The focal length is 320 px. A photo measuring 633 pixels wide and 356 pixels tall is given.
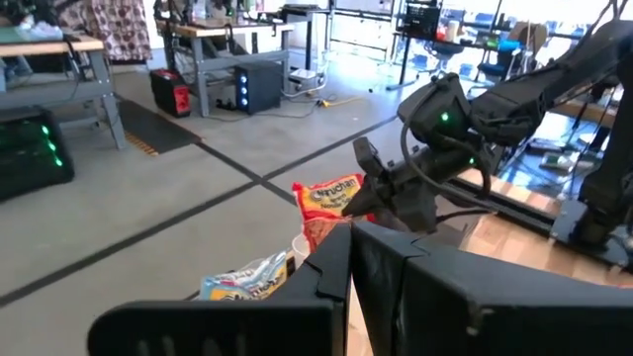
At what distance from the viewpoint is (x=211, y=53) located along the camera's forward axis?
10.214 ft

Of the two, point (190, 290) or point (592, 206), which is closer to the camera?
point (592, 206)

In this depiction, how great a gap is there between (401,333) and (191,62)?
3.708 m

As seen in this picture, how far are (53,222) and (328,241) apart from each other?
2319 mm

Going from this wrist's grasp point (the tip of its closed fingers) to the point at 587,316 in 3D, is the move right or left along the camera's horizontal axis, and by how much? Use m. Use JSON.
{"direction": "right", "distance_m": 0.019}

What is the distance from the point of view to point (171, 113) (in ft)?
10.642

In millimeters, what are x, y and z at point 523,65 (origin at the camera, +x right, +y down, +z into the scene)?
(2404, -1359, 3735)

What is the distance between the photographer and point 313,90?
4146 millimetres

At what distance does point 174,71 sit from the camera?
129.51 inches

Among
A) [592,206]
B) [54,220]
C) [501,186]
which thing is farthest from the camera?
[54,220]

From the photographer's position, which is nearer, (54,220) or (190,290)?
(190,290)

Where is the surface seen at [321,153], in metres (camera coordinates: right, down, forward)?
(0.019, -0.233, 2.750)

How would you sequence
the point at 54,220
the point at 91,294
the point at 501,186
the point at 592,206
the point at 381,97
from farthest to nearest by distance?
the point at 381,97
the point at 54,220
the point at 91,294
the point at 501,186
the point at 592,206

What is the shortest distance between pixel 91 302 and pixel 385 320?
5.741 ft

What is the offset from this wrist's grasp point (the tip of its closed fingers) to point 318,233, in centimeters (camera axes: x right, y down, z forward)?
(-1.1, 6.0, 36.7)

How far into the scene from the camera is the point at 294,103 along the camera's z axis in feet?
12.506

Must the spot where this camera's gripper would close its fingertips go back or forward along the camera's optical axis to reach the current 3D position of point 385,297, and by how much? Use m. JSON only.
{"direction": "back", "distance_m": 0.039}

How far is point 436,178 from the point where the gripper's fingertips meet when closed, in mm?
355

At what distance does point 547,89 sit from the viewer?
1.339 ft

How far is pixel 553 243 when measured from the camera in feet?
2.183

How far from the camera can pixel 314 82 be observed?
4.300 meters

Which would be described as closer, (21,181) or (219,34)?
(21,181)

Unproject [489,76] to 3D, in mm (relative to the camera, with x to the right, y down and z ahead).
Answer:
(2192, -1352, 4113)

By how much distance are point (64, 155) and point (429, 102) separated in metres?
2.571

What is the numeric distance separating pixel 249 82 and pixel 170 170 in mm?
1305

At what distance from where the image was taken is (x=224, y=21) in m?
3.064

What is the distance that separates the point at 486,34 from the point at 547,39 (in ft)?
2.135
